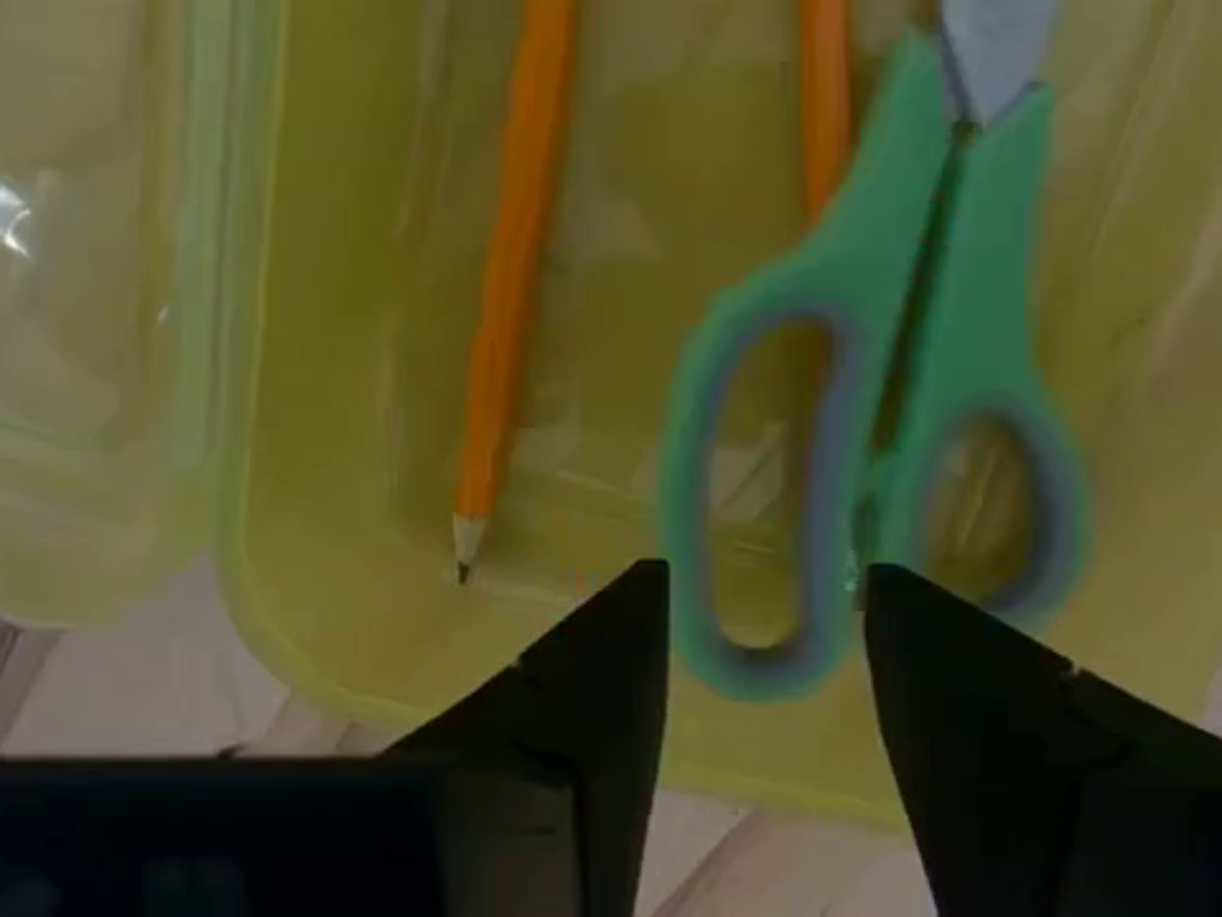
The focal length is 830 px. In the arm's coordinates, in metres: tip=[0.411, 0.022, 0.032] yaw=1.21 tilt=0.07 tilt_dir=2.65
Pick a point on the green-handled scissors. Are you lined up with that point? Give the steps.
Green-handled scissors: at (889, 434)
Going straight down, the gripper lands at: (765, 541)
Error right in the image ≈ 0.016 m
Error up in the image ≈ 0.021 m
Image right, in the arm's axes = (cos(yaw), sin(yaw)) = (cos(1.21), sin(1.21)) = (0.353, 0.936)
Image up, in the arm's axes = (-sin(yaw), cos(yaw)) = (-0.936, 0.353)
Move = error right × image right + error up × image up = 0.016 × (0.353, 0.936) + 0.021 × (-0.936, 0.353) = (-0.014, 0.022) m
Target = tip + move = (0.411, 0.022) + (-0.014, 0.022) = (0.397, 0.044) m
Length of the move = √((-0.014)² + 0.022²) = 0.026 m
Lined up (within 0.02 m)? 0.026 ≥ 0.02, so no
